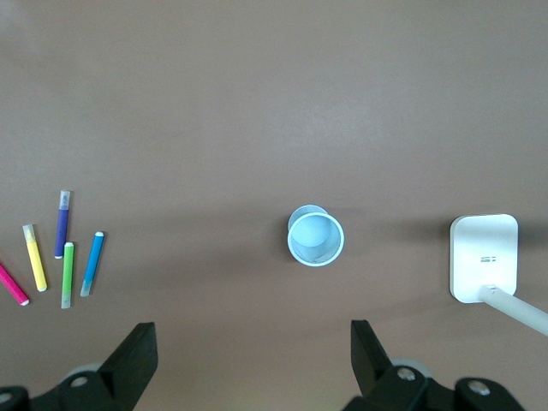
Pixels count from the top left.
The range from the camera to the blue cup near 316,237 is 0.62 metres.
Judging by eye, the spot at 433,210 is 0.62 metres from the camera.
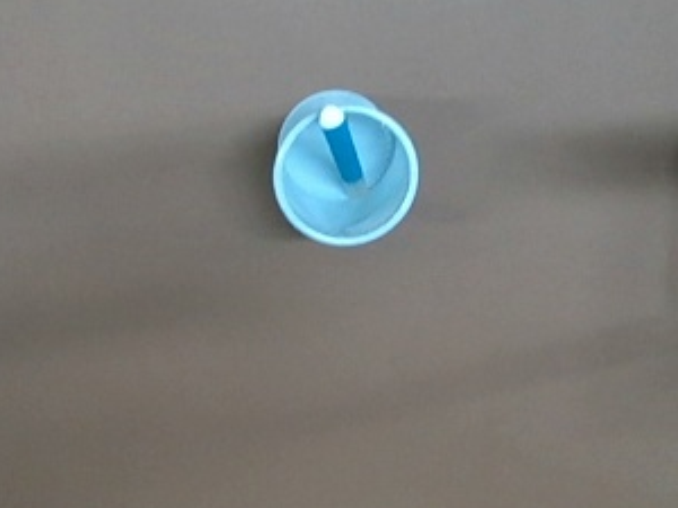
The range from the camera to the blue cup near 346,170 is 0.60 metres.
Judging by eye, the spot at 55,28 is 0.60 metres from the camera.
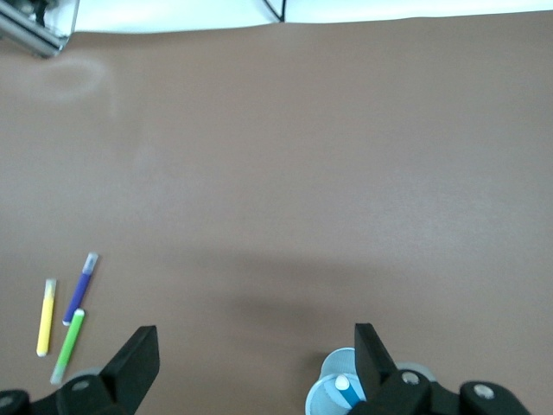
The range from the camera to the spot at 259,360 is 0.49 metres.
Judging by eye, the spot at 246,175 is 0.52 metres from the camera.
